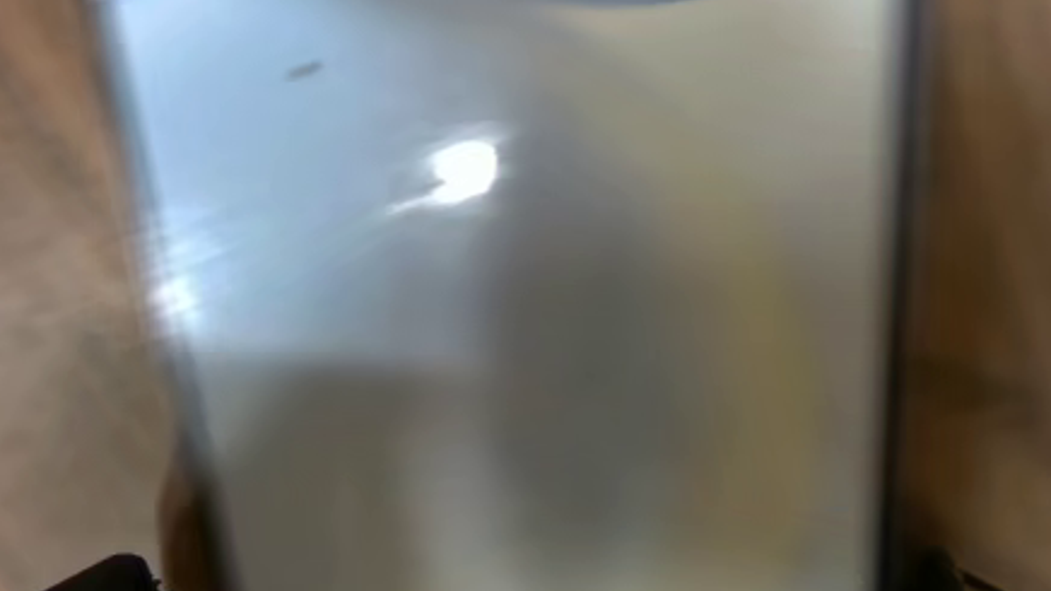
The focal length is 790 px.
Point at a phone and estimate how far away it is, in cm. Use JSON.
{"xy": [517, 116], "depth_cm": 7.8}
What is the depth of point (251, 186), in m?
0.081
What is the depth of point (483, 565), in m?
0.091
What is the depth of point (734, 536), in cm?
8.9
